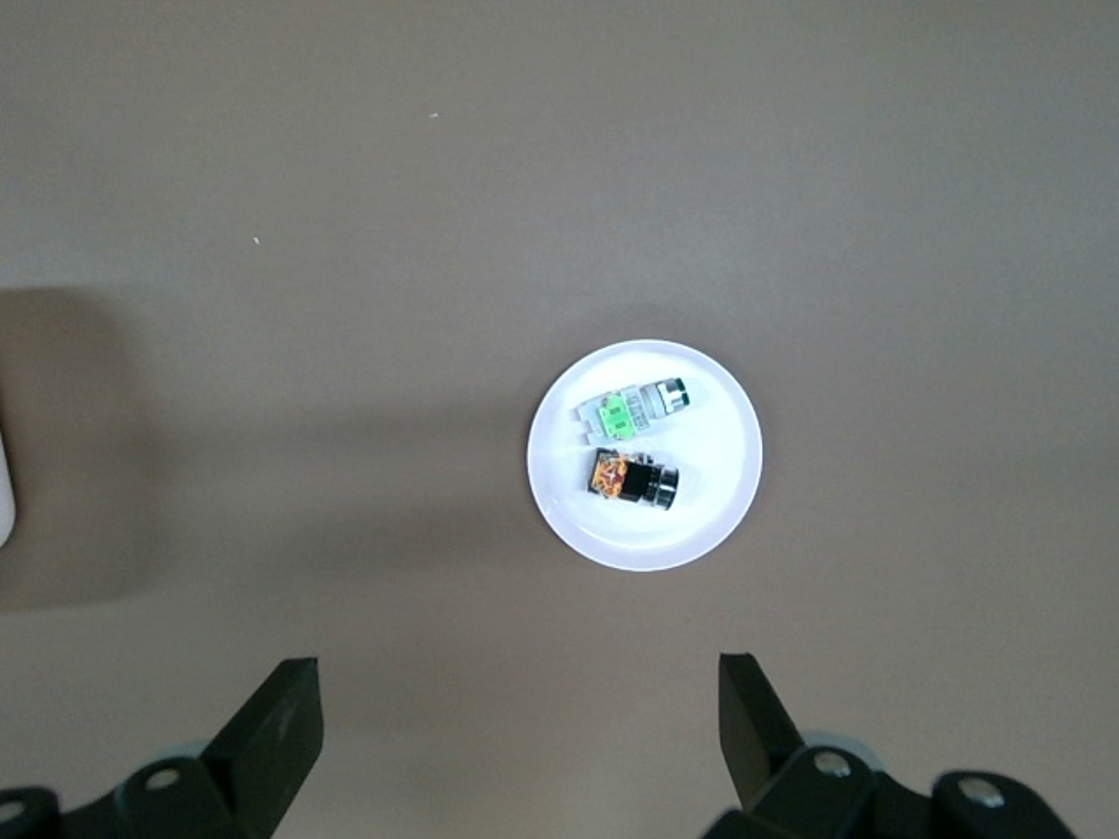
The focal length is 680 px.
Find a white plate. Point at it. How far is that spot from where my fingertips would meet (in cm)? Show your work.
Where the fingertips would meet: pixel (518, 668), depth ≈ 16.4 cm
White plate: pixel (712, 441), depth ≈ 53.9 cm
Forward = object depth - fingertip depth = 53.9 - 16.4 = 37.5 cm
Right of the fingertips ≈ 12.9 cm
Down from the fingertips ≈ -4.5 cm
Straight-line distance = √(forward² + right² + down²) = √(37.5² + 12.9² + (-4.5)²) = 39.9 cm
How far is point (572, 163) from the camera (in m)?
0.513
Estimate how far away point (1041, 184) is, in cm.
52.1
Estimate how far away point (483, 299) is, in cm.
52.6
